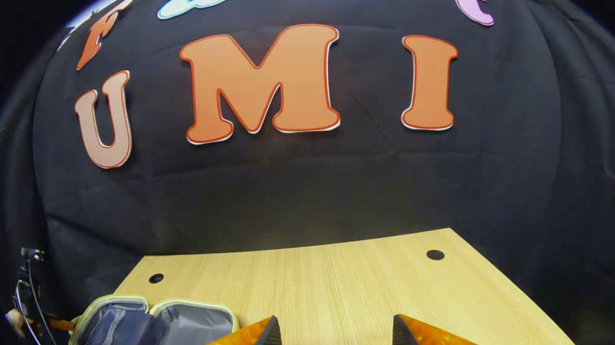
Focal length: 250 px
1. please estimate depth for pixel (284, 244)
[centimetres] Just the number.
69.9
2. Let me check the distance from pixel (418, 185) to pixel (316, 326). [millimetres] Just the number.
501
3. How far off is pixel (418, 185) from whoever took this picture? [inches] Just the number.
25.1
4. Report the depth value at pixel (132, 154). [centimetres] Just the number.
55.3
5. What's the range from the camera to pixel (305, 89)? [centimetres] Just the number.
52.6
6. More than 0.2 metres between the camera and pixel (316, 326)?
Yes
